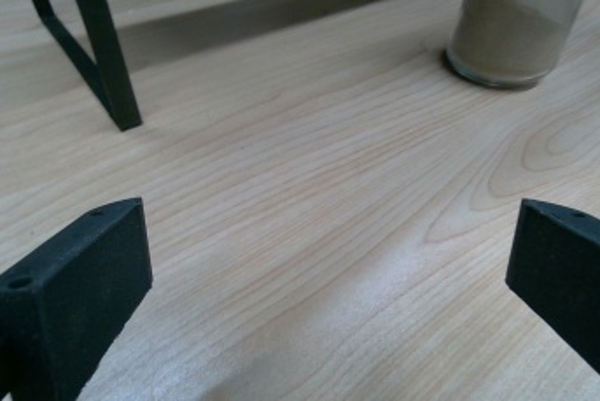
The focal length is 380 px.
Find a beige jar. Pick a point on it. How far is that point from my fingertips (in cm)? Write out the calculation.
Where the fingertips would meet: pixel (321, 216), depth ≈ 11.4 cm
Beige jar: pixel (515, 30), depth ≈ 18.1 cm
Forward = object depth - fingertip depth = 18.1 - 11.4 = 6.7 cm
Right of the fingertips ≈ 9.9 cm
Down from the fingertips ≈ -8.5 cm
Distance = √(forward² + right² + down²) = √(6.7² + 9.9² + (-8.5)²) = 14.7 cm
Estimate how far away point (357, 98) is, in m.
0.193
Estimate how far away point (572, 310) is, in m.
0.071
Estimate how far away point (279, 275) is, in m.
0.122
